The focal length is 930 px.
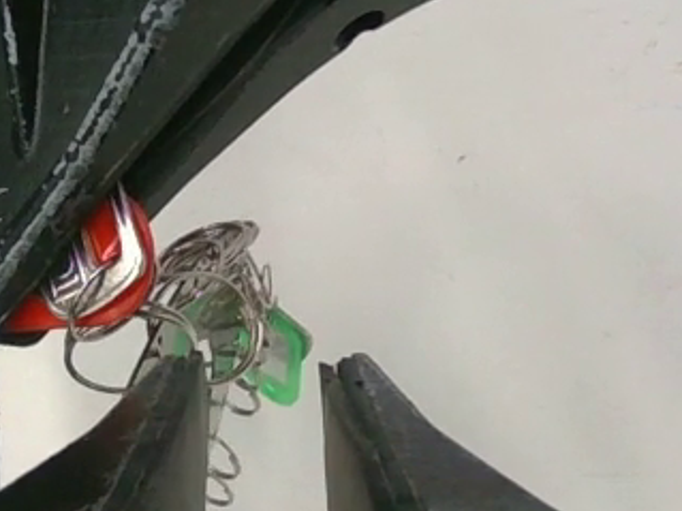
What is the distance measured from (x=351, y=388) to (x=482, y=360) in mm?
353

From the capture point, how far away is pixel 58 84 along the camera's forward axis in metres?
0.128

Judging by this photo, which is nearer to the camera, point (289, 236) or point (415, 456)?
point (415, 456)

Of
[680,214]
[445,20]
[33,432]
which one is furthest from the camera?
[445,20]

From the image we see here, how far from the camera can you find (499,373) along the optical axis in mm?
464

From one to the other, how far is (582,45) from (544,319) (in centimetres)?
23.1

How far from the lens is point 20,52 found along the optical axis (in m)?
0.129

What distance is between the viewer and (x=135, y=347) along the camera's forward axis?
453 mm

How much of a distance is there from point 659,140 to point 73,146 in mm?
511

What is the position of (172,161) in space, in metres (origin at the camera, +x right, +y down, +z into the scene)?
(-0.025, -0.014, 0.133)

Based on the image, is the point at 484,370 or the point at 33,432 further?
the point at 484,370

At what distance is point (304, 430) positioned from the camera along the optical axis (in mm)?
433

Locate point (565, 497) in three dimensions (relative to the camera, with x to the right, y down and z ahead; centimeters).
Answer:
(10.1, 11.0, 42.6)

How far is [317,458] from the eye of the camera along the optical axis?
42.5cm

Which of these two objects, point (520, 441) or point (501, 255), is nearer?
point (520, 441)

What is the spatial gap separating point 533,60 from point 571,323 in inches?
8.15

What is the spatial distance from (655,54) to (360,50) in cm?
19.8

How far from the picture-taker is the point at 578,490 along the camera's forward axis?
0.429 m

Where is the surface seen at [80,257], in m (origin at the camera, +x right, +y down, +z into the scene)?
(-0.039, 0.000, 0.135)

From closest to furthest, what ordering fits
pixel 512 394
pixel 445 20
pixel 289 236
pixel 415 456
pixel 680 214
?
pixel 415 456
pixel 512 394
pixel 289 236
pixel 680 214
pixel 445 20

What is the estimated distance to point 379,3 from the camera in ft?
0.417

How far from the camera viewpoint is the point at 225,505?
0.406 meters

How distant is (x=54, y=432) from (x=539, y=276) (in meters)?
0.264
